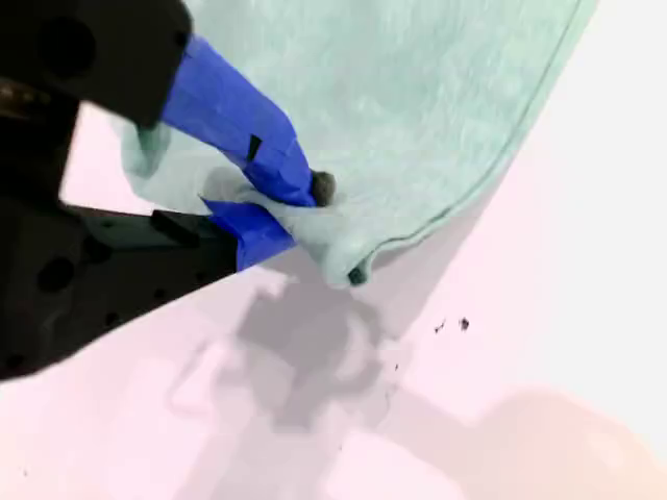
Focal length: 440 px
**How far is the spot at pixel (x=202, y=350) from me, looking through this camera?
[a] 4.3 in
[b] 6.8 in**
b

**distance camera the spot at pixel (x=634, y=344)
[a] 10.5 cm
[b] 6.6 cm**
a

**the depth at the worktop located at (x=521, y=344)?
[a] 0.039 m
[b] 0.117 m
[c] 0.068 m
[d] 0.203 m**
b

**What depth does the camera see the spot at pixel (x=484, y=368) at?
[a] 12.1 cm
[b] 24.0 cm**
a

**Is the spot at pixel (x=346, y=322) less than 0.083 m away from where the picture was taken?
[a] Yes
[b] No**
b

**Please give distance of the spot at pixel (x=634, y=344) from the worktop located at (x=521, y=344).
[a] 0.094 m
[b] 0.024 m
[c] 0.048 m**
b

